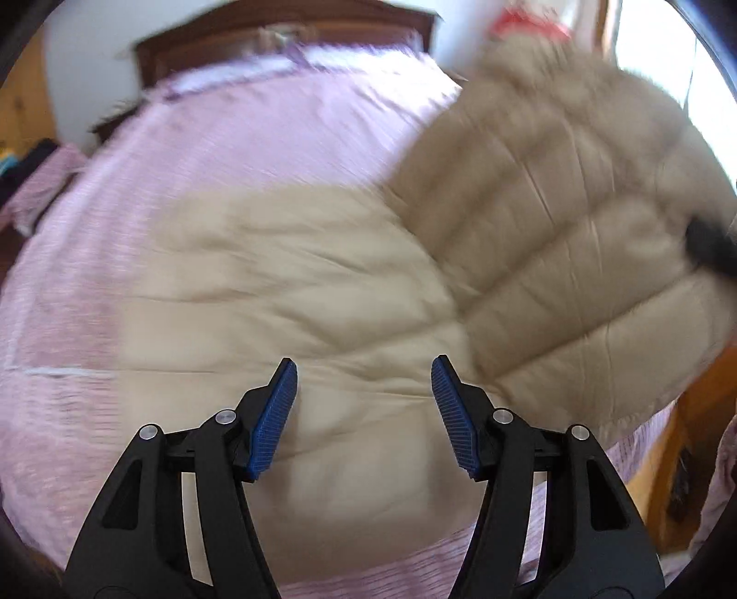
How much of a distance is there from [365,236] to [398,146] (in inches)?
10.72

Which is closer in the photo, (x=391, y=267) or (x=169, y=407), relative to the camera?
(x=169, y=407)

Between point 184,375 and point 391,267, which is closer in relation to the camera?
point 184,375

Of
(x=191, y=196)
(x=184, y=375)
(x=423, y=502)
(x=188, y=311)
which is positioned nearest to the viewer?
(x=423, y=502)

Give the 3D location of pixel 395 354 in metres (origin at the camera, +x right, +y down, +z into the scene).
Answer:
(0.021, 0.038, 0.186)

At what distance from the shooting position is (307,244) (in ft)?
0.803

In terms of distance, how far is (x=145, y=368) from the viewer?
161 millimetres

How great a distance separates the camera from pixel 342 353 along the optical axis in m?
0.184

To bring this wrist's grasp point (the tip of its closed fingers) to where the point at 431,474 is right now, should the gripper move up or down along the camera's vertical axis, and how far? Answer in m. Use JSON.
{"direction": "down", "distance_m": 0.074}

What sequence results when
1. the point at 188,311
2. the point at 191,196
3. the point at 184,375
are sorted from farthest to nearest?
1. the point at 191,196
2. the point at 188,311
3. the point at 184,375

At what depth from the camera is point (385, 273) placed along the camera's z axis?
230 mm

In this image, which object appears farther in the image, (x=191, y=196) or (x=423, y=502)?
(x=191, y=196)

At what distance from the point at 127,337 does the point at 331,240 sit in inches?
8.53

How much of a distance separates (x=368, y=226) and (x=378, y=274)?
0.062 meters

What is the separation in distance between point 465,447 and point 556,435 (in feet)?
0.100

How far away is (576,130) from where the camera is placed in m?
0.127

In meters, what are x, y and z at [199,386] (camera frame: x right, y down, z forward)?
(-0.114, 0.062, 0.166)

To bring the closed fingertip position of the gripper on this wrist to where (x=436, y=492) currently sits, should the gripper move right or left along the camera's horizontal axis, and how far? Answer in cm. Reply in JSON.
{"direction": "right", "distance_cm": 4.5}

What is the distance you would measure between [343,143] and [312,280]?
0.324 meters

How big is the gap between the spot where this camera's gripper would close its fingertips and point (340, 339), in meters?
0.062

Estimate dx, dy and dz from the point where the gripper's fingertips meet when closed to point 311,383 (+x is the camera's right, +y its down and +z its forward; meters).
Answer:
(-0.033, 0.019, 0.039)

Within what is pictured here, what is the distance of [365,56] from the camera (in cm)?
119.7

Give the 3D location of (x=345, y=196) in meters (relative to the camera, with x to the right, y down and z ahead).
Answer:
(-0.020, -0.109, 0.295)

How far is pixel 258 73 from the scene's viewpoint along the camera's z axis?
3.261ft

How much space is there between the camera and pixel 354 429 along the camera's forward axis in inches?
6.03

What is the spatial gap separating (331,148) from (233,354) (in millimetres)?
361

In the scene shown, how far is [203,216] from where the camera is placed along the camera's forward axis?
0.264m
